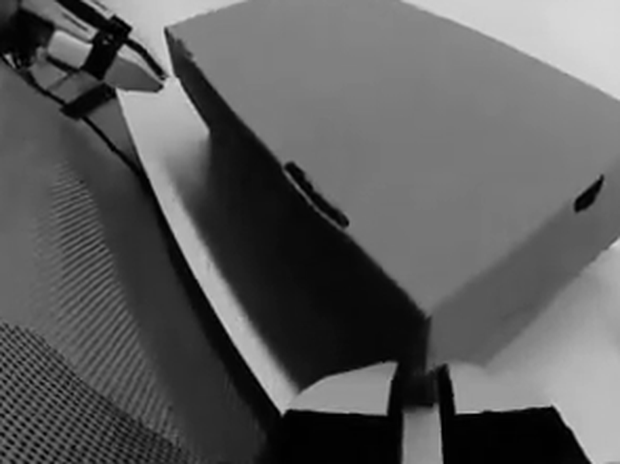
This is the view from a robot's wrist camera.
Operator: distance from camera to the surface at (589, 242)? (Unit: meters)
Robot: Roughly 0.156 metres.
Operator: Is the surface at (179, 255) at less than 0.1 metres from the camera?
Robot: No.
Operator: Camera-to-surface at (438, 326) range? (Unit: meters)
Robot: Roughly 0.130 metres.
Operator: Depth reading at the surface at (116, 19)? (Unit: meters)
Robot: Roughly 0.312 metres.
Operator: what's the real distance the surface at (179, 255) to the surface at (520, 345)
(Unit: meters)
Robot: Roughly 0.229 metres.
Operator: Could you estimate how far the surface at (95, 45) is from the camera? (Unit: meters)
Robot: Roughly 0.271 metres.
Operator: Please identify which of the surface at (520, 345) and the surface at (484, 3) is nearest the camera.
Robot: The surface at (520, 345).
